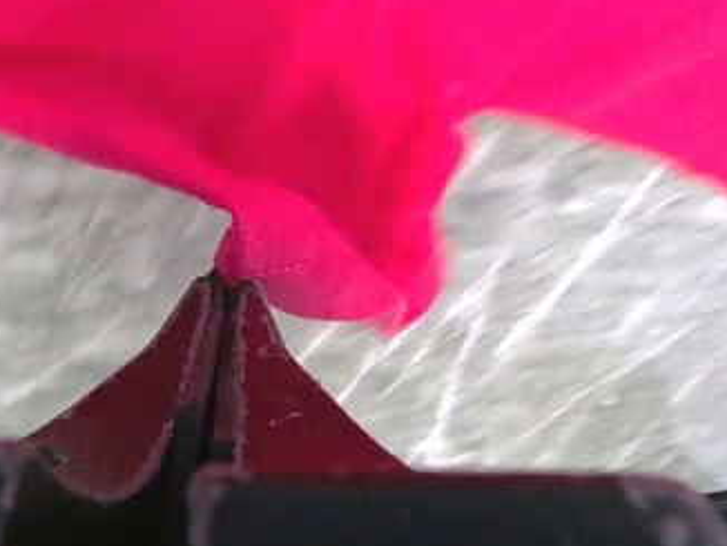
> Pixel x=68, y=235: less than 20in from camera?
yes
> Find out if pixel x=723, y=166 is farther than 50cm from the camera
no
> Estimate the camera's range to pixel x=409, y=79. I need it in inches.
9.4in or so.
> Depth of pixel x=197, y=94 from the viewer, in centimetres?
21.0cm.
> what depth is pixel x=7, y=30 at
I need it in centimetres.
Depth: 18.3cm.
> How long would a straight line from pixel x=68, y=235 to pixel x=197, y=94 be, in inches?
The distance is about 2.1in.
